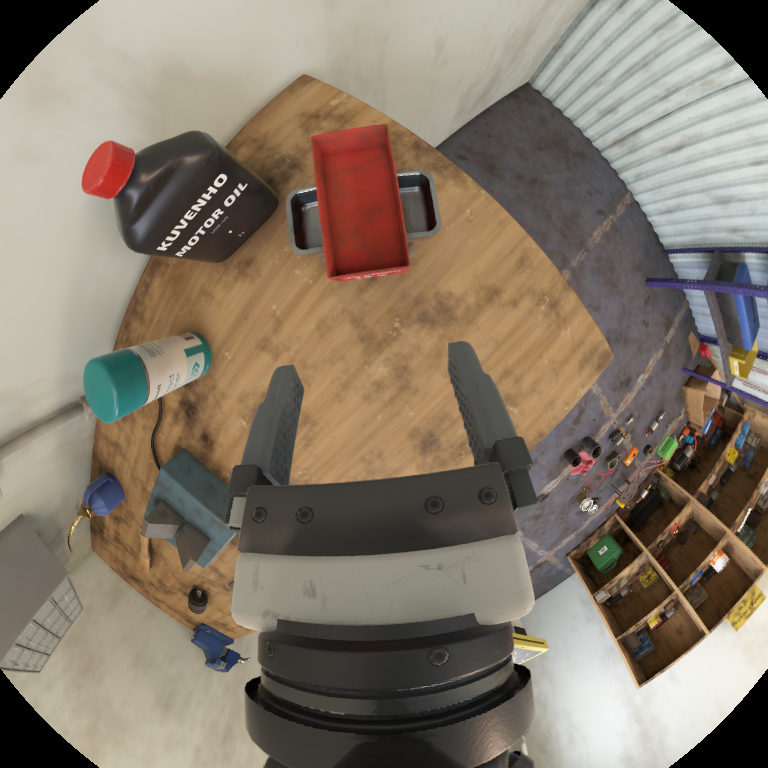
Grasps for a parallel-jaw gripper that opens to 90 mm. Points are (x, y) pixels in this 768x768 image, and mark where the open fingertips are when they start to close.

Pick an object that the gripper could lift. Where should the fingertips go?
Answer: [[109, 342], [134, 422]]

